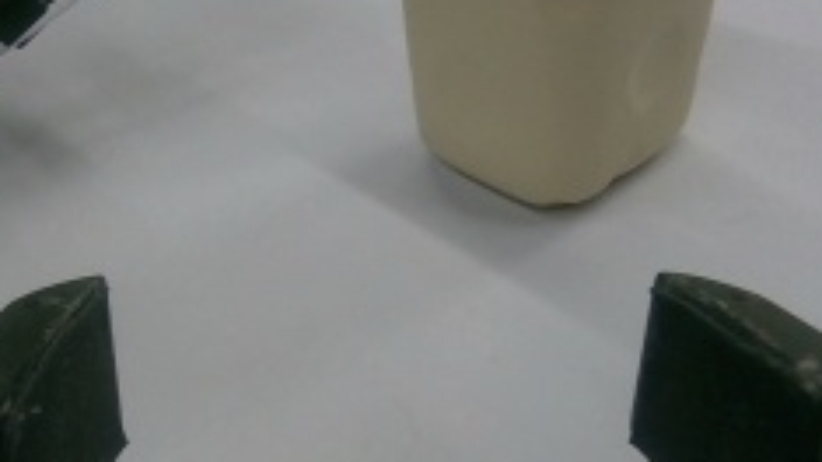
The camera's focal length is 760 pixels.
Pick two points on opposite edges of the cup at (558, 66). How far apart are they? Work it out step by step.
Real size: about 9.6 cm
Edge pixels: (411, 66), (697, 66)
Size in the image = 697 - 411 = 286 px
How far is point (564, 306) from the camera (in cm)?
23.8
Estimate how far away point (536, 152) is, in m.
0.25
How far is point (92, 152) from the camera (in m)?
0.35
